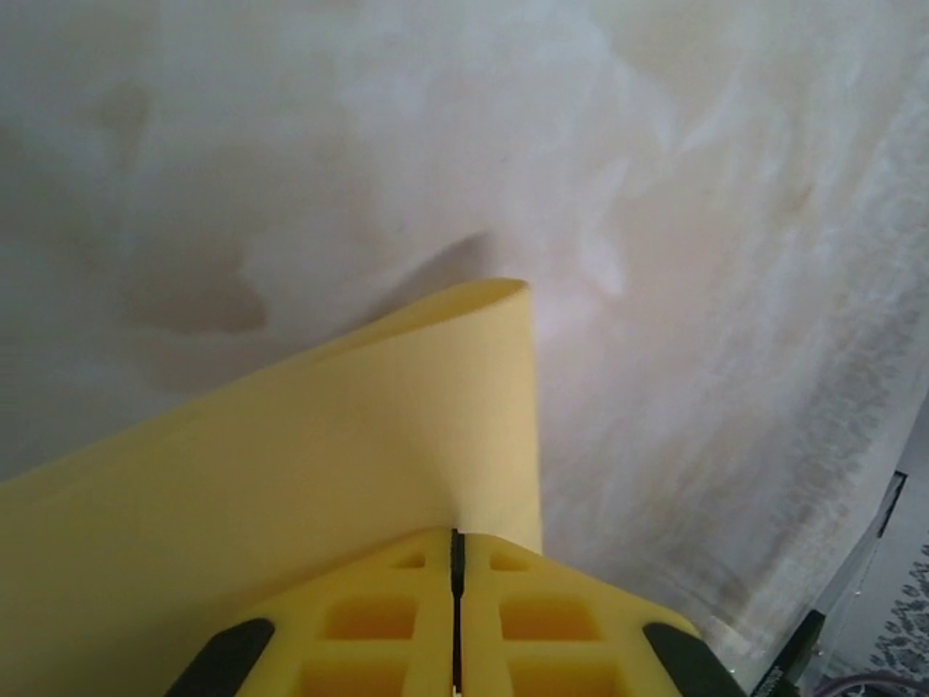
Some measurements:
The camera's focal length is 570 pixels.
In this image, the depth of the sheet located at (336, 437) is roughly 2.8 in.
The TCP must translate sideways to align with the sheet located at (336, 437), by 0.6 in left.
